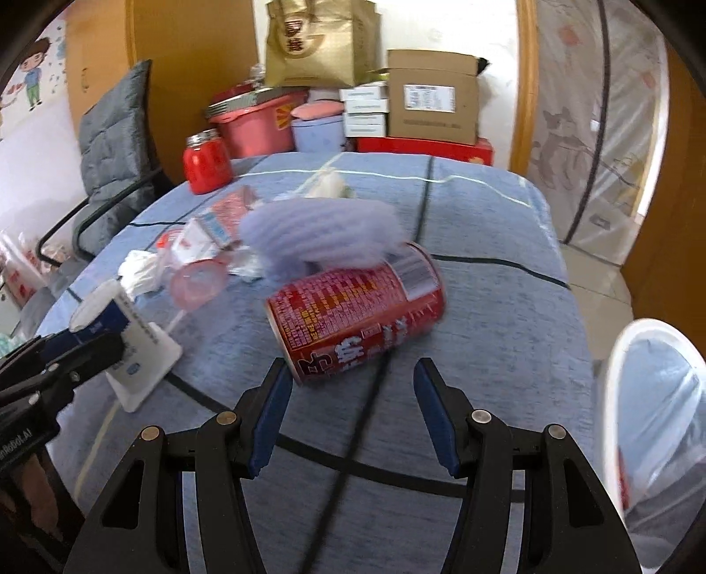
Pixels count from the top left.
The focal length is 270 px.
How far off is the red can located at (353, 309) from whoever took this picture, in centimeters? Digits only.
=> 12.1
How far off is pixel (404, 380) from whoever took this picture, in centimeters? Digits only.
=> 13.6
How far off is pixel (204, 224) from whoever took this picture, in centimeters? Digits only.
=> 16.2
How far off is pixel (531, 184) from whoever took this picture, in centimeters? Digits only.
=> 32.8
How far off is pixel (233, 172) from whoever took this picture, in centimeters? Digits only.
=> 40.5
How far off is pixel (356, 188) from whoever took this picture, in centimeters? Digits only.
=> 30.8
